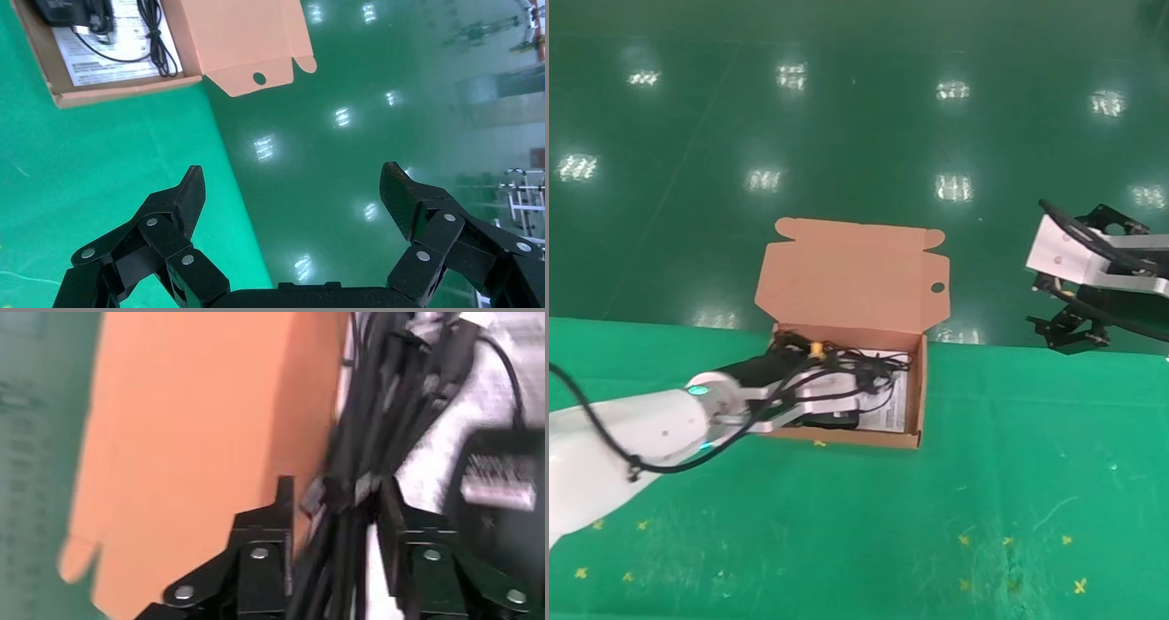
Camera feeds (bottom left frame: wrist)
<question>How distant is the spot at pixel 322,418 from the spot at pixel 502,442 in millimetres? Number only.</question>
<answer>124</answer>
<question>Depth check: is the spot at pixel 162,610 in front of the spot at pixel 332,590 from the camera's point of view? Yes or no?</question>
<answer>Yes</answer>
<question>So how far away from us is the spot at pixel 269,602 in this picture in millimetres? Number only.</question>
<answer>101</answer>
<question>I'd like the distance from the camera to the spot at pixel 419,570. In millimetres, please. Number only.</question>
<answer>110</answer>
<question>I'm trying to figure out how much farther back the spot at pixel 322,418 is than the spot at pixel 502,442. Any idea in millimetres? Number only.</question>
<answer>102</answer>
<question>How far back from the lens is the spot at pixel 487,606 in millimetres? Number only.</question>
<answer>101</answer>
